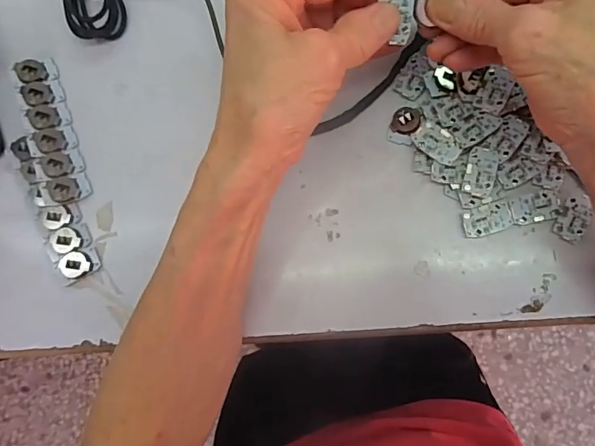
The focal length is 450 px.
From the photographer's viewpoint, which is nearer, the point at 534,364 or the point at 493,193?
the point at 493,193

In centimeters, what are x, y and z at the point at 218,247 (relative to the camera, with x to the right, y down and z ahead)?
(-3.8, 1.2, 22.3)

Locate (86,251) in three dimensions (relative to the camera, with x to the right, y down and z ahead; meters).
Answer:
(-0.136, 0.018, 0.310)

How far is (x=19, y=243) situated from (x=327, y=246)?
0.696 feet

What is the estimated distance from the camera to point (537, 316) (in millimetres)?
253

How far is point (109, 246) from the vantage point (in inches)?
12.30

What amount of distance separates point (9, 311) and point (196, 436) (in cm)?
15.9

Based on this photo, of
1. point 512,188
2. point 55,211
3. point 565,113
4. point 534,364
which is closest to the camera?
point 565,113

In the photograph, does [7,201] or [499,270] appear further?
[7,201]

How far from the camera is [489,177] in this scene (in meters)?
0.257

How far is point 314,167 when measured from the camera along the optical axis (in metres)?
0.292

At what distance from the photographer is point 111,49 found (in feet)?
1.093

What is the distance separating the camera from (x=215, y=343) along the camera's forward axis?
25.8 cm

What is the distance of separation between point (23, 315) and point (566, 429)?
1062 millimetres

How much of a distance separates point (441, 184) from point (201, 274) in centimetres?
15.2

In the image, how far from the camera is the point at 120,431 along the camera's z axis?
24.4 centimetres

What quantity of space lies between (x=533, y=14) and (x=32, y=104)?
31.8 centimetres

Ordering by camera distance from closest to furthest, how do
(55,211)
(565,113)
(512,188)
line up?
(565,113), (512,188), (55,211)

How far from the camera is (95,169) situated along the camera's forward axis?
320 mm

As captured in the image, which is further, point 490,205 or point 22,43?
point 22,43

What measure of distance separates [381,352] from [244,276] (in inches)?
12.11

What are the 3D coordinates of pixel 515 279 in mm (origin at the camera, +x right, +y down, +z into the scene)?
(132, 34, 258)

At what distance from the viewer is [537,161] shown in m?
0.255
